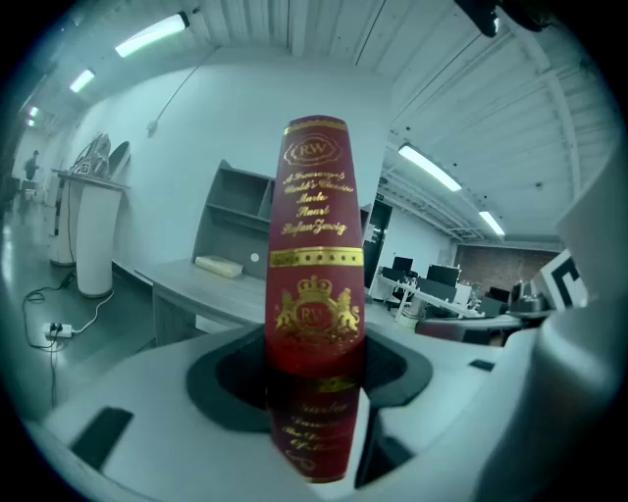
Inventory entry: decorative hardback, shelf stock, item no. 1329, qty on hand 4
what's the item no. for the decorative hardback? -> Item no. 1329
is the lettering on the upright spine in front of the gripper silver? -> No, it's gold.
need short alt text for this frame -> Wrist-camera view of an ornate spine in an office
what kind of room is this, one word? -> Office
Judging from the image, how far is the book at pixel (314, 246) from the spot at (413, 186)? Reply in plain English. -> Around 345.4 cm.
